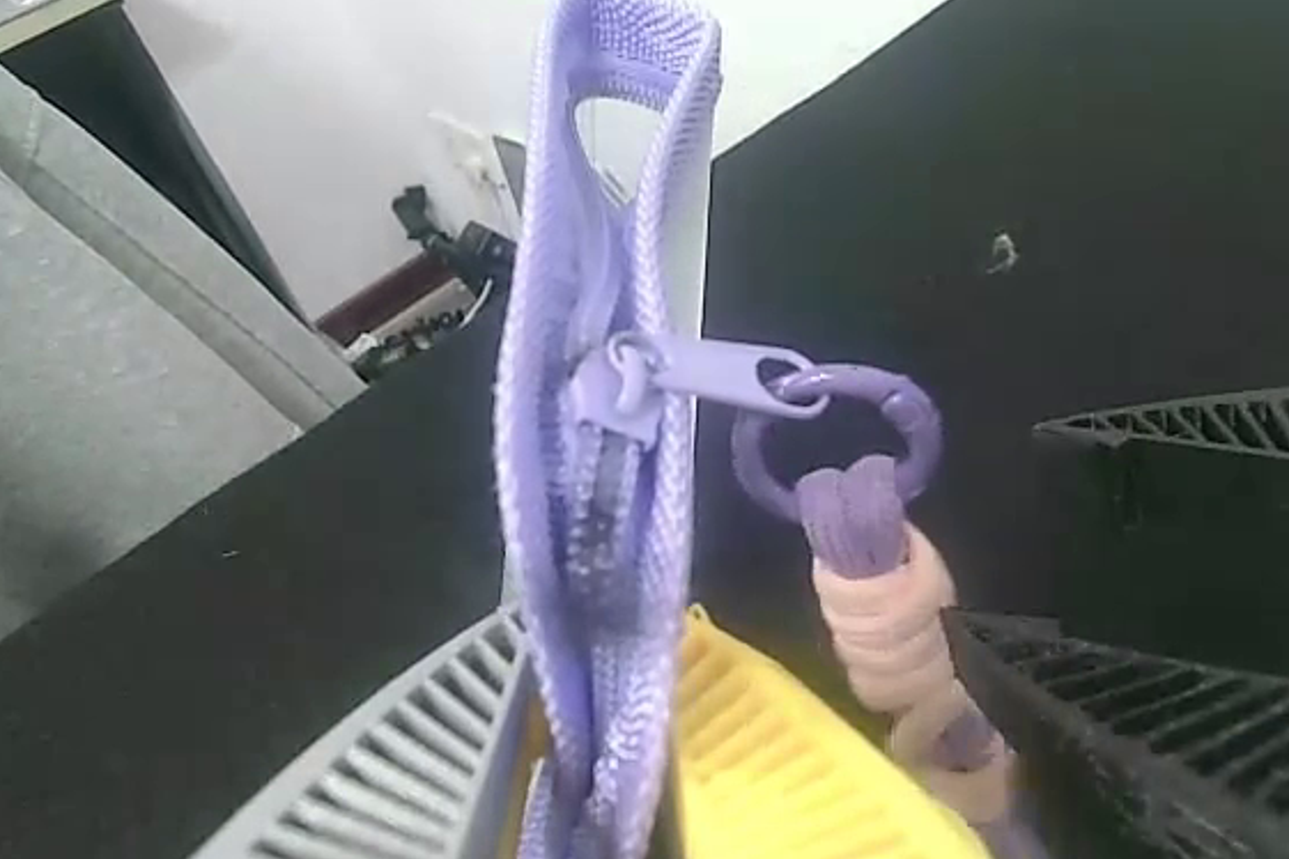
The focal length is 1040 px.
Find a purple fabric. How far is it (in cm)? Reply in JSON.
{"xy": [596, 499], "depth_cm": 11.2}
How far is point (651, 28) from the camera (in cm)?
13.8
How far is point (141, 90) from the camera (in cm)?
152.0
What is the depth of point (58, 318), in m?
0.498
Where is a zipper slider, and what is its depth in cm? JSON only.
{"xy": [621, 384], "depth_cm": 11.2}
